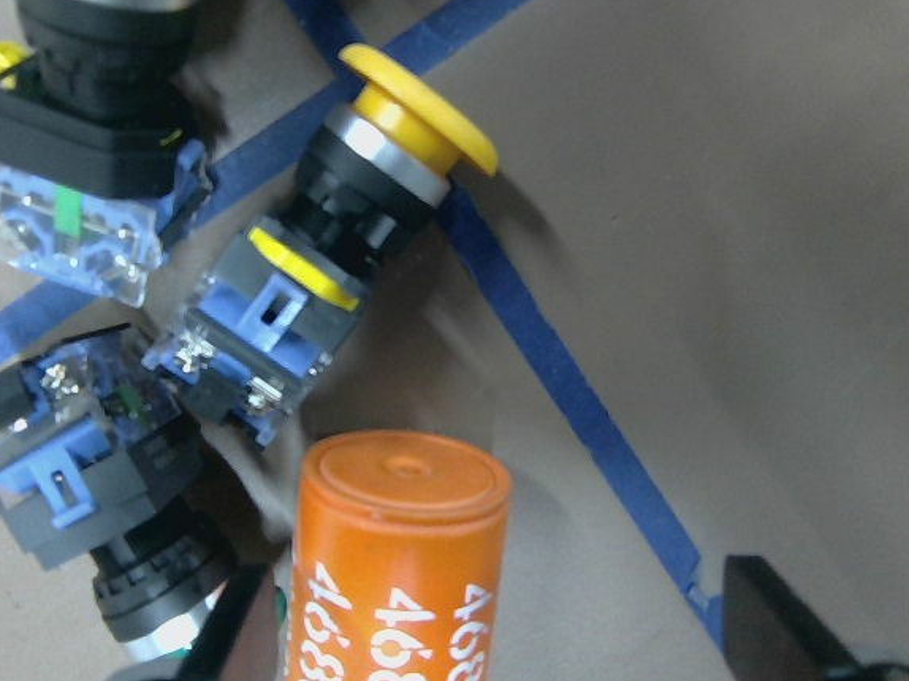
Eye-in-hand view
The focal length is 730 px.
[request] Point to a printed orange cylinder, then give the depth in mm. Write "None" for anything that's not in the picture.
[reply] 401,564, 135 millimeters
